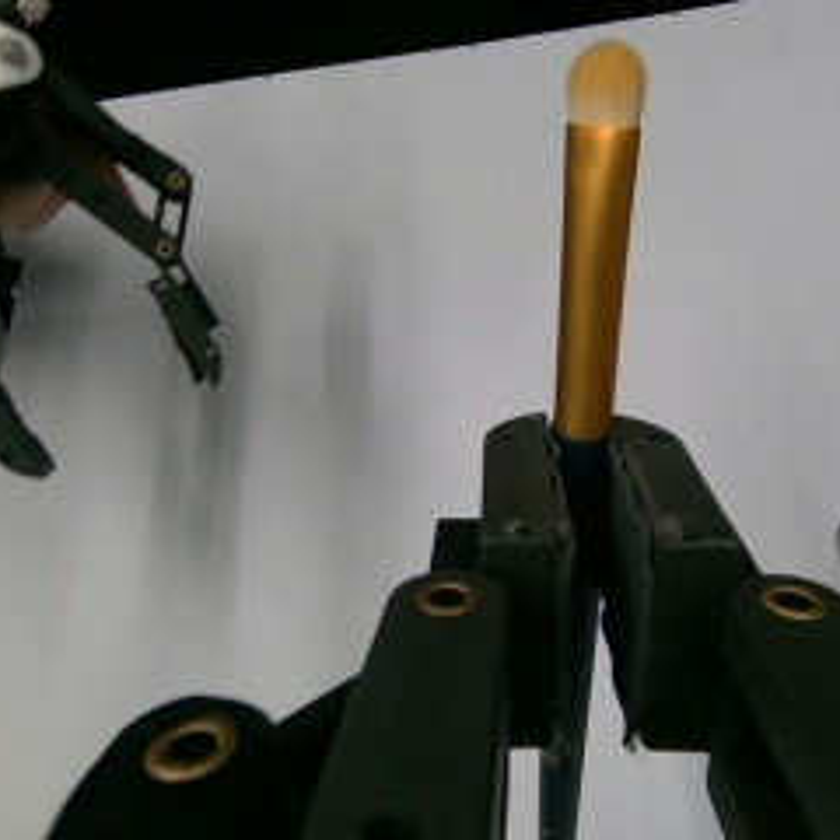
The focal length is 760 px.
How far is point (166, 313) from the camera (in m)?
0.25
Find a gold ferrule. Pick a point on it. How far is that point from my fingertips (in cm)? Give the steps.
Where the fingertips would meet: at (559, 479), depth: about 11.2 cm
Gold ferrule: at (600, 148), depth: about 8.0 cm
Forward = object depth - fingertip depth = 8.0 - 11.2 = -3.2 cm
Right of the fingertips: about 0.2 cm
Down from the fingertips: about -3.7 cm
Distance = sqrt(forward^2 + right^2 + down^2) = sqrt((-3.2)^2 + 0.2^2 + (-3.7)^2) = 4.9 cm
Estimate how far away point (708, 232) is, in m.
0.37
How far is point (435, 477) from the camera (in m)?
0.31
